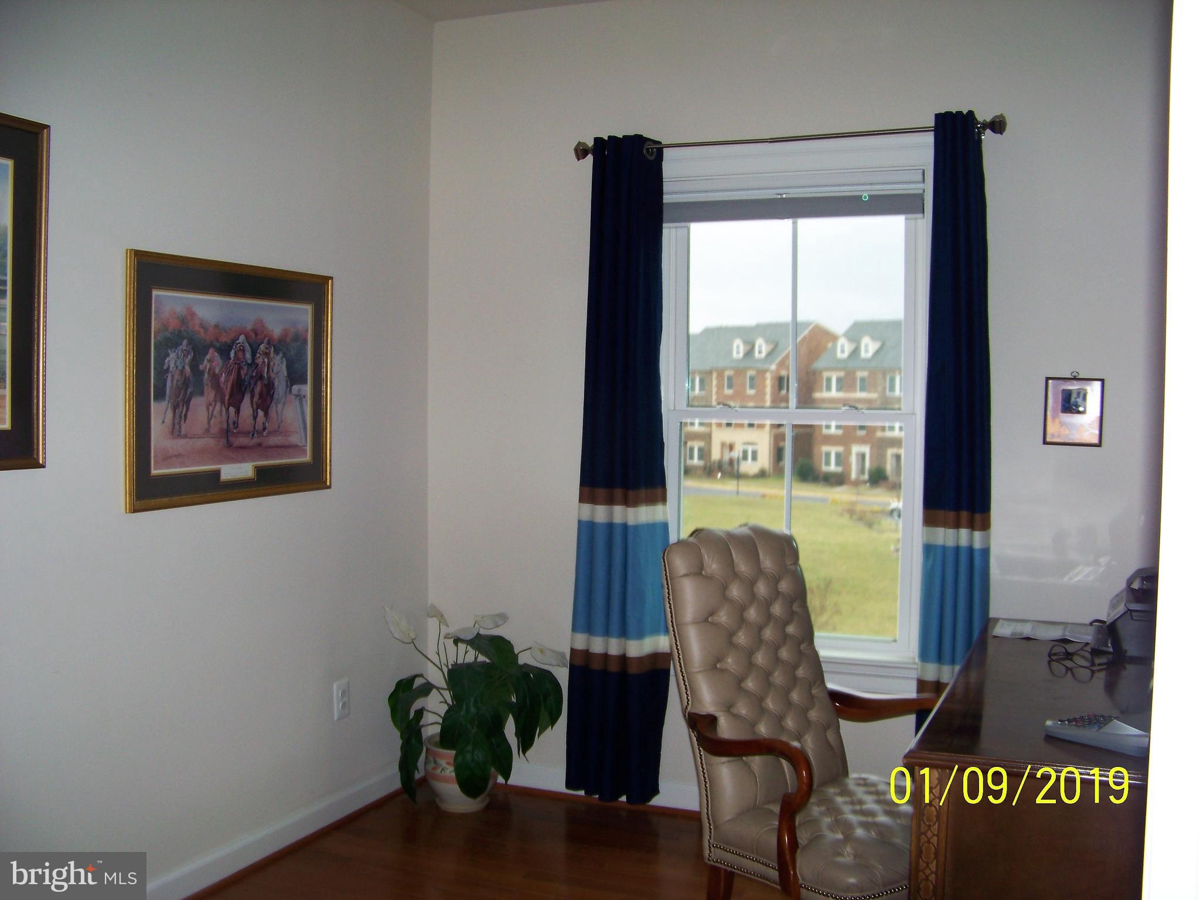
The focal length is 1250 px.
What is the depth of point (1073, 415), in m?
3.659
